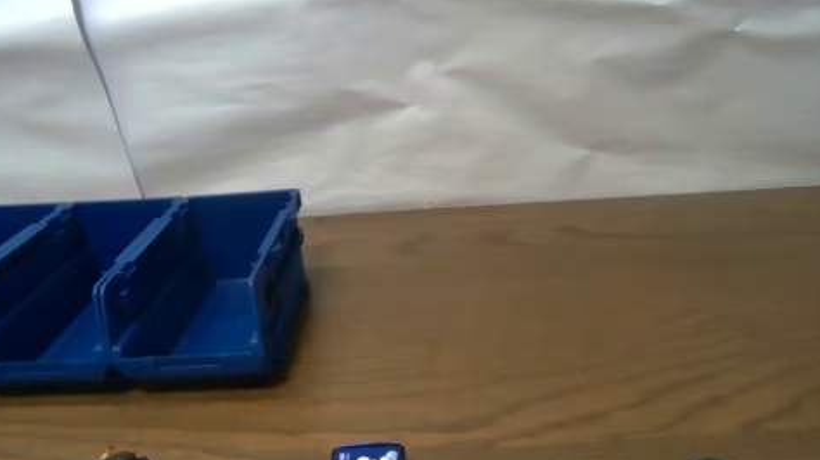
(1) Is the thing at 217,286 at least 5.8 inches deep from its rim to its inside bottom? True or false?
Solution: false
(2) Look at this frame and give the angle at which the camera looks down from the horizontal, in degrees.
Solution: 25
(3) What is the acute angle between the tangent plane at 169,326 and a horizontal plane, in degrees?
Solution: 87
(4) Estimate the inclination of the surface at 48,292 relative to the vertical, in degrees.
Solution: 3
